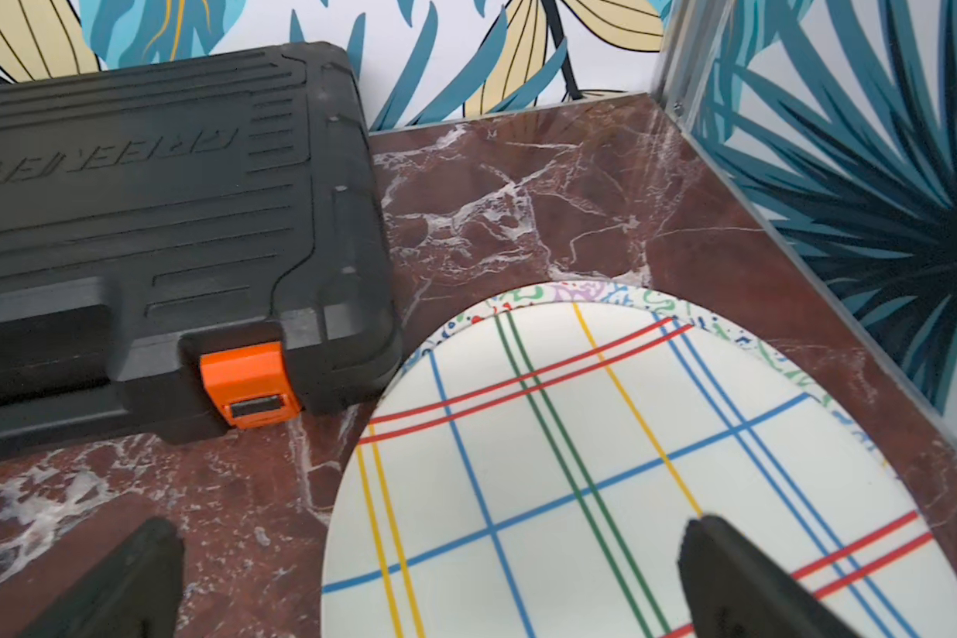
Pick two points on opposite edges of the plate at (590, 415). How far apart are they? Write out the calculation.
Actual span: about 25.6 cm
Edges: (336, 500), (910, 497)
Span in the image = sqrt((910 - 336)^2 + (500 - 497)^2) = 574 px
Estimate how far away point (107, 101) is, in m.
0.369
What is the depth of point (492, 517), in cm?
24.5
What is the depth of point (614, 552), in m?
0.234
